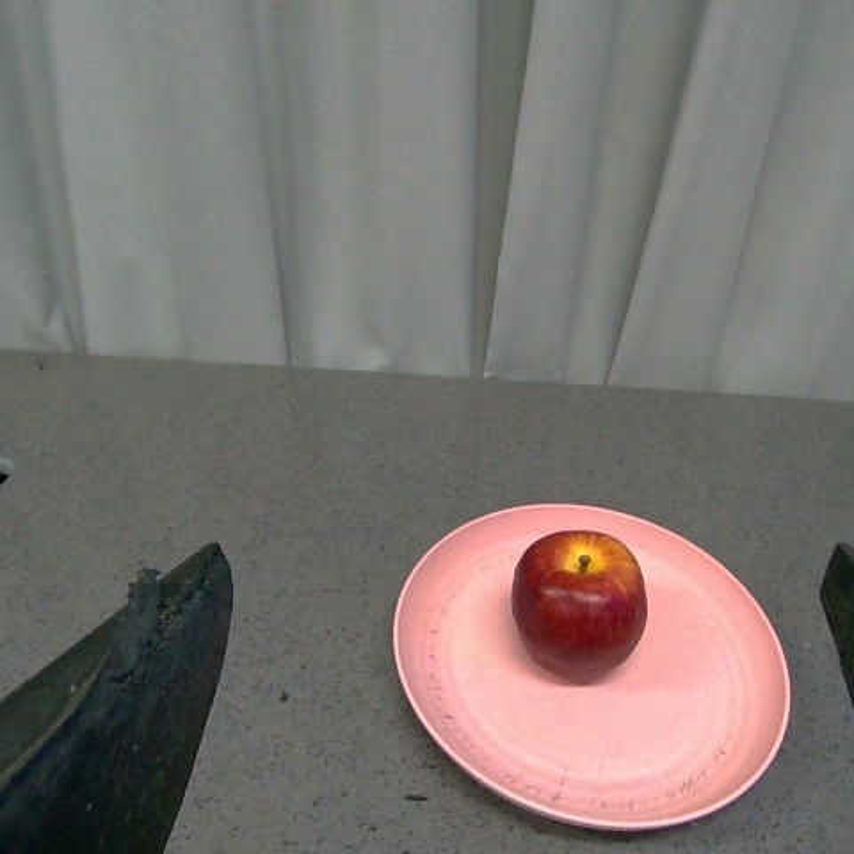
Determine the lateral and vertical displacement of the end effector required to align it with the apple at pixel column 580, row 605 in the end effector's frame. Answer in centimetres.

right: 5.7 / down: 19.8

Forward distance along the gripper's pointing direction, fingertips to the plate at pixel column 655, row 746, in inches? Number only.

6.6

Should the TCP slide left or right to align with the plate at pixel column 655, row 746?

right

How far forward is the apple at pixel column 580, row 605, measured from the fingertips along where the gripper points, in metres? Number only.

0.202

